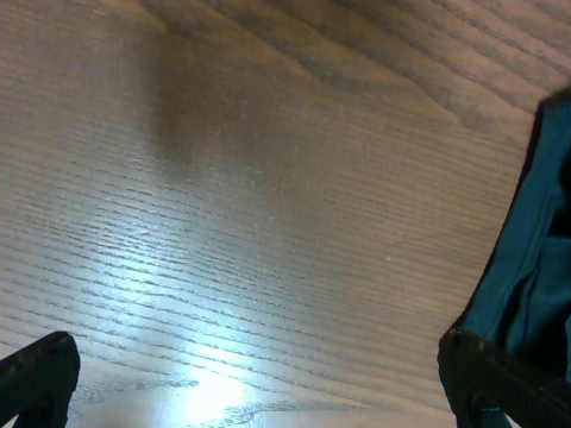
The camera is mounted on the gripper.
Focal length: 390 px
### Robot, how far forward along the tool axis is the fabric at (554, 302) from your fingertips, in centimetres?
Roughly 12.6 centimetres

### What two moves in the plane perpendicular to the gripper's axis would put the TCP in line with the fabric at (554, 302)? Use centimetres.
Right: 19.0 centimetres; down: 8.7 centimetres

